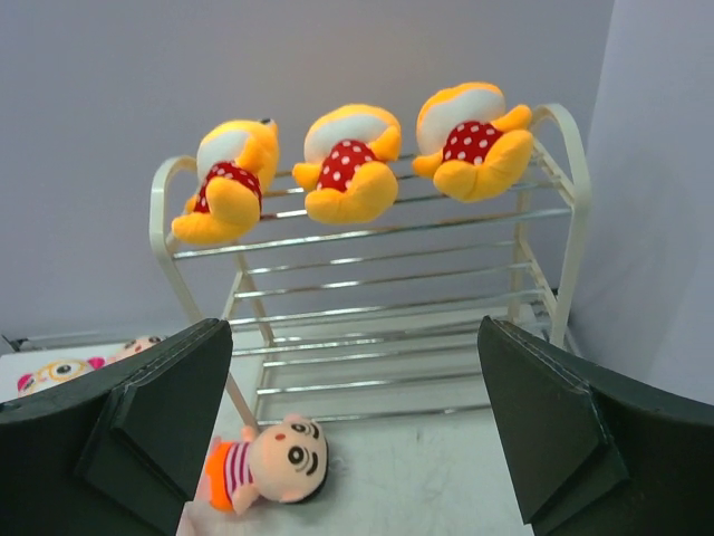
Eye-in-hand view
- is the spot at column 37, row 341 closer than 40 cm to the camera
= no
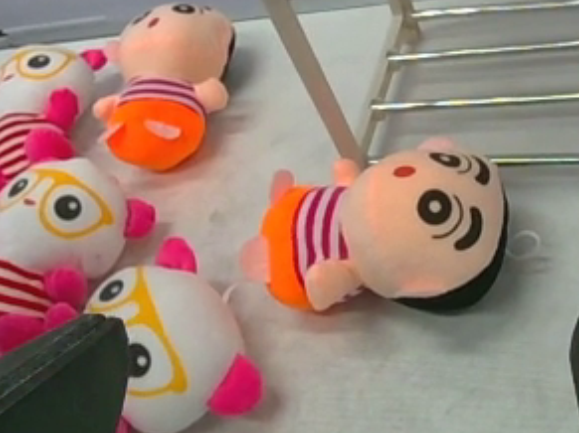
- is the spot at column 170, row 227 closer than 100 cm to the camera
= yes
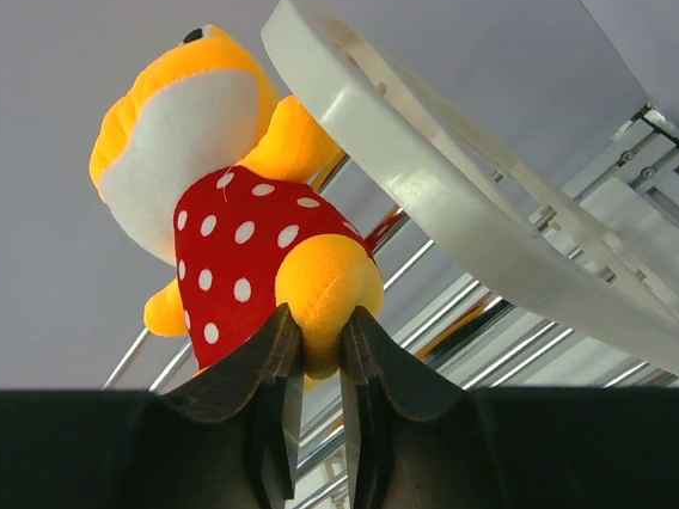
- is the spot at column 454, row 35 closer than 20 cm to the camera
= no
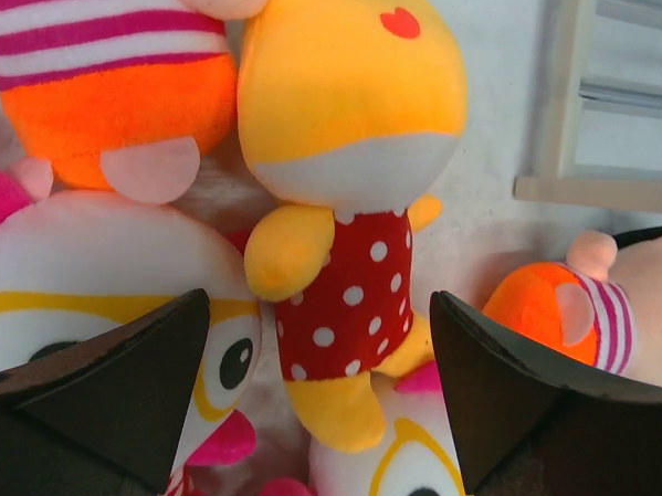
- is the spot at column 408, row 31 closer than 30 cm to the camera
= yes
